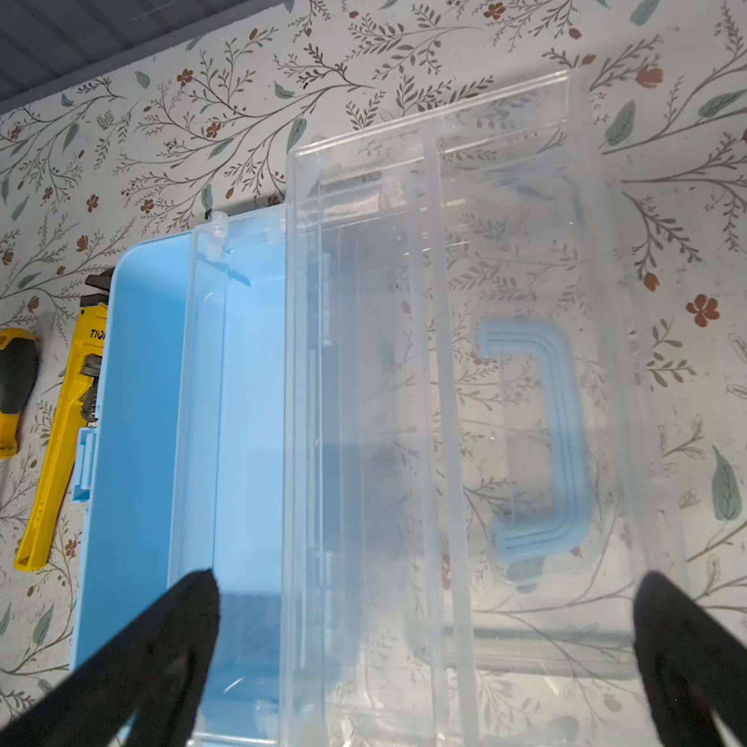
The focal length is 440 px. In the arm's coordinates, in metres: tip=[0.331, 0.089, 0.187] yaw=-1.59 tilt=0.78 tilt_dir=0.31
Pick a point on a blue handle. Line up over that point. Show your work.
Blue handle: pixel (540, 535)
Spot straight below the gripper: (511, 520)
Offset right in the image ≈ 0.017 m
Offset up in the image ≈ -0.008 m
Image right, in the arm's axes = (cos(yaw), sin(yaw)) = (cos(-1.59), sin(-1.59)) = (-0.019, -1.000)
Image up, in the arm's axes = (-sin(yaw), cos(yaw)) = (1.000, -0.019)
Move = offset right × image right + offset up × image up = 0.017 × (-0.019, -1.000) + (-0.008) × (1.000, -0.019) = (-0.008, -0.017) m
New position = tip + move = (0.331, 0.089) + (-0.008, -0.017) = (0.323, 0.072) m
Distance to move = √((-0.008)² + (-0.017)²) = 0.019 m
Already lined up (within 0.02 m)? 0.019 < 0.02, so yes
